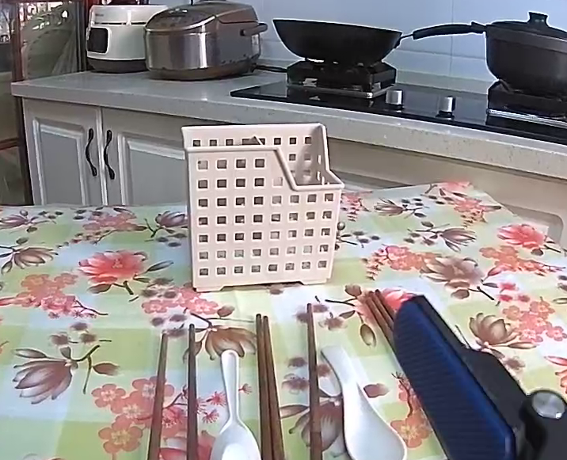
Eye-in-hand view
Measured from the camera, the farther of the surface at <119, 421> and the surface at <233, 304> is the surface at <233, 304>.
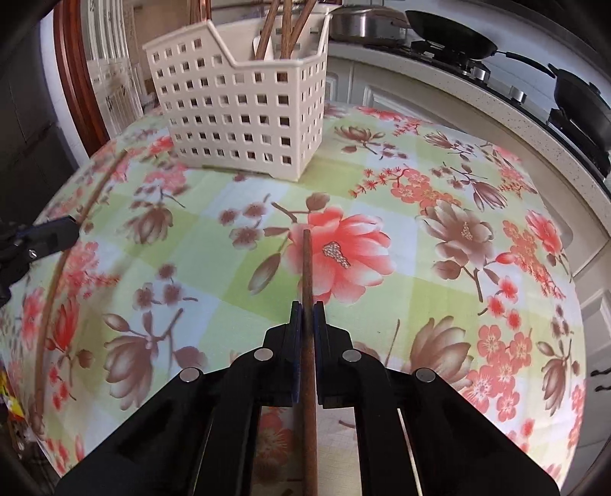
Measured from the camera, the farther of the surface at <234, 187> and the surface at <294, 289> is the surface at <234, 187>.
